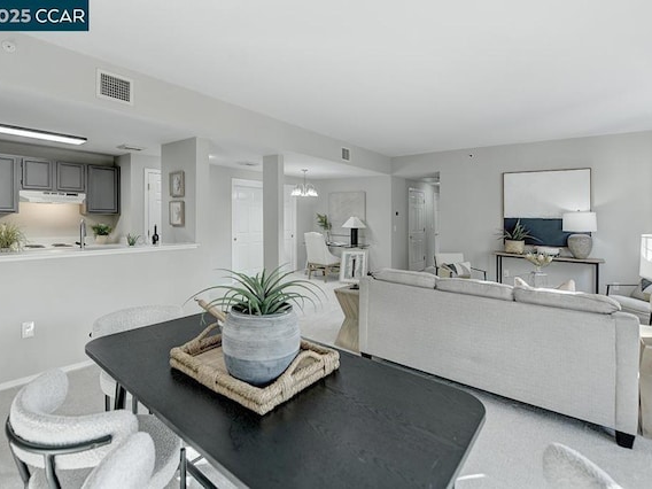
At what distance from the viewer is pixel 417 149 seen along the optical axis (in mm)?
6497

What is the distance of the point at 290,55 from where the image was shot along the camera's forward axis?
280 centimetres

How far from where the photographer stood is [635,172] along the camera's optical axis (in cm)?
500

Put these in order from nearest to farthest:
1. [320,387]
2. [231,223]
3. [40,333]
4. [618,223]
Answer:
[320,387]
[40,333]
[618,223]
[231,223]

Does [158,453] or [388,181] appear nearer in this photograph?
[158,453]

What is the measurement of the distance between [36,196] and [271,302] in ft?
16.5

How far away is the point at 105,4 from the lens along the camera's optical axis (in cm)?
215

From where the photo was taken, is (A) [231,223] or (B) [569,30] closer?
(B) [569,30]

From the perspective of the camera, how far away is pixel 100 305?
3.29 m

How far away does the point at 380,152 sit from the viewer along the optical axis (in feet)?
22.1

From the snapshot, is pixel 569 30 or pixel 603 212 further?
pixel 603 212

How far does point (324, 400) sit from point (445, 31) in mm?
2493

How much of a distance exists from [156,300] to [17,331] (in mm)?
1081

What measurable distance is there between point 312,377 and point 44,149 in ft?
17.9

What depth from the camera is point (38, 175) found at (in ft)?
15.5

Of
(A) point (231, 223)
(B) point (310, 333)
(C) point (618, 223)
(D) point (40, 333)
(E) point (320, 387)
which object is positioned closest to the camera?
(E) point (320, 387)

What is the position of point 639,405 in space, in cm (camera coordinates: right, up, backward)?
(184, -94, -208)

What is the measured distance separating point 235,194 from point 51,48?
4.11 metres

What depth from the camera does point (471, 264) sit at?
6.35 m

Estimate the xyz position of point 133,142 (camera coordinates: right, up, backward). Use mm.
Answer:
(-2248, 1190, -4273)

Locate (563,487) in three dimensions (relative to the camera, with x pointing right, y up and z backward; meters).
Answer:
(0.48, -0.49, -0.72)

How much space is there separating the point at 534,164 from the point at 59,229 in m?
7.23

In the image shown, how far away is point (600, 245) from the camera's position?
17.4 ft
